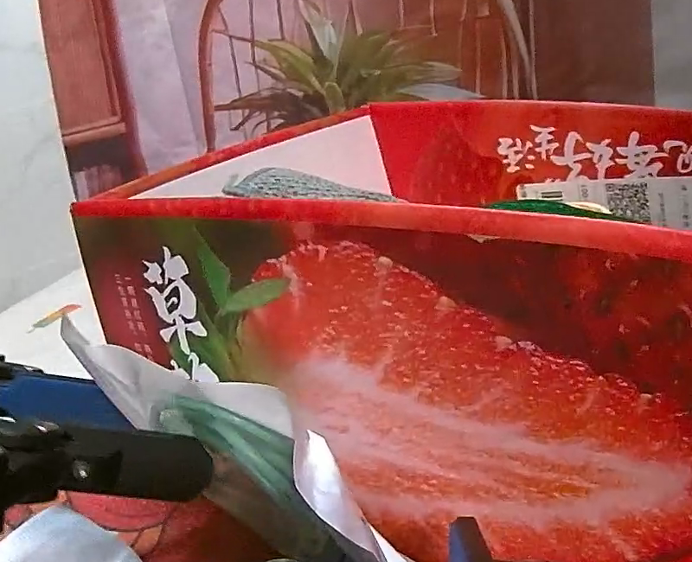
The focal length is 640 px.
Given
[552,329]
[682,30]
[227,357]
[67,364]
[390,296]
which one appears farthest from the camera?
[682,30]

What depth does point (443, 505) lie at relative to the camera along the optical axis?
0.186m

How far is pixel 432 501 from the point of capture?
189 mm

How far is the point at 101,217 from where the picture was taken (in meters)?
0.238

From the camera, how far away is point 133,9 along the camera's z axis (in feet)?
2.604

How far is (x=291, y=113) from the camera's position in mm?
733

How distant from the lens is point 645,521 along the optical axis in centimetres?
14.6

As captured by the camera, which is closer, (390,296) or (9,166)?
(390,296)

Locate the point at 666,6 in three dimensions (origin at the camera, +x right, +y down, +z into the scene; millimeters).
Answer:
(269, -252, 480)

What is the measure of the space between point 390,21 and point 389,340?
20.96 inches

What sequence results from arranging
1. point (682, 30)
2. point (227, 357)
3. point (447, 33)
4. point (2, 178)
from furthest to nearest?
point (2, 178)
point (447, 33)
point (682, 30)
point (227, 357)

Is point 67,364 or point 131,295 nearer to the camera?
point 131,295

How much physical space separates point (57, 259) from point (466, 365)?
118.5 cm

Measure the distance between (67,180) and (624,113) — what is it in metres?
1.078

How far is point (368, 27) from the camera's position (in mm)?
640

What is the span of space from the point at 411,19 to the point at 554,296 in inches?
21.41

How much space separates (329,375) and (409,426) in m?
0.029

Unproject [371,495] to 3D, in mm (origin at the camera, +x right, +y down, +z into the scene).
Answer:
(8, 70, 204)

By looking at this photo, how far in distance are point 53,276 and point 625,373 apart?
1.226 meters

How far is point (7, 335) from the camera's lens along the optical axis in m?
0.503

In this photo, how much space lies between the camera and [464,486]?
0.178 m

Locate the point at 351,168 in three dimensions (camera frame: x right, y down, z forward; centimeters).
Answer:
(0.3, -7.0, 39.9)

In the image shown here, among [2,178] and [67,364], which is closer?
[67,364]
